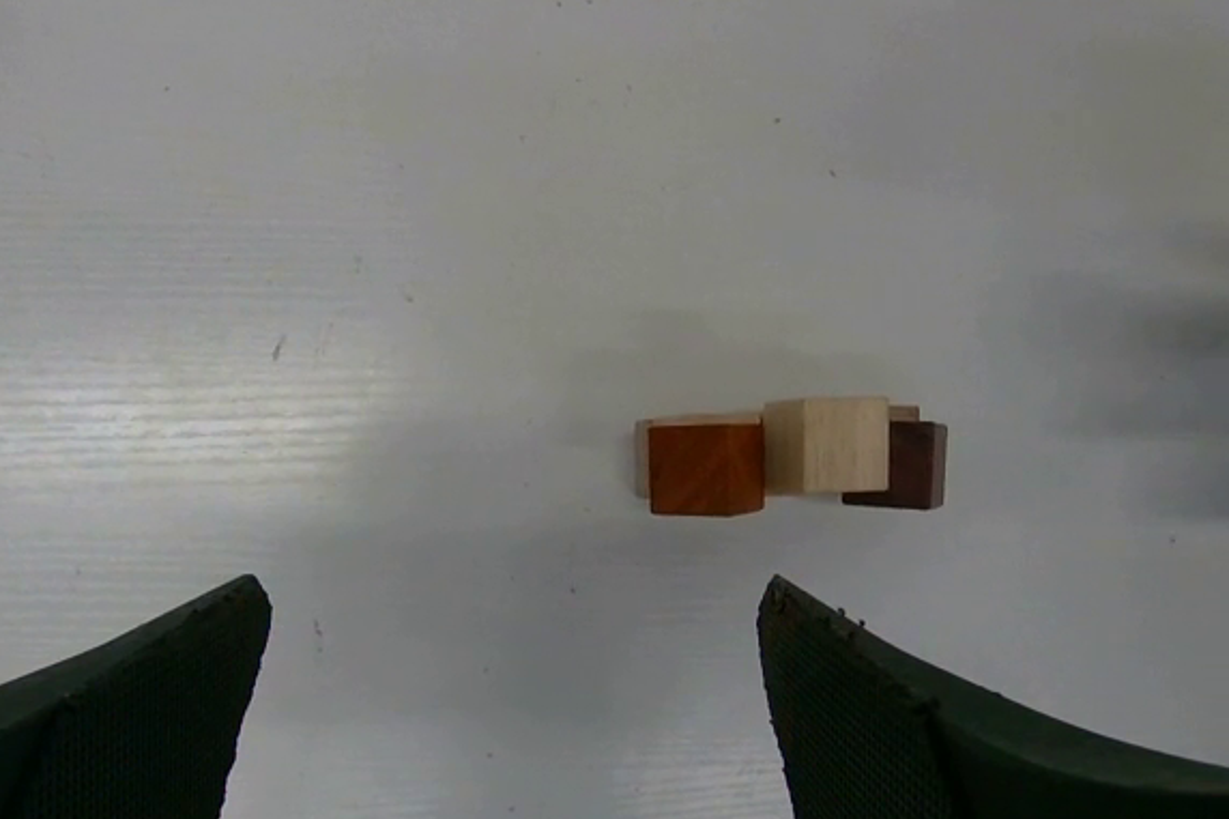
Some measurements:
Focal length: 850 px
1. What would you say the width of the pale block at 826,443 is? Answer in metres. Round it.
Approx. 0.04 m.
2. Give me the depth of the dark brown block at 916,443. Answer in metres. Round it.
Approx. 0.28 m.
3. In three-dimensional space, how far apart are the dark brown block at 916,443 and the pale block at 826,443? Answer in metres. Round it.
Approx. 0.04 m.
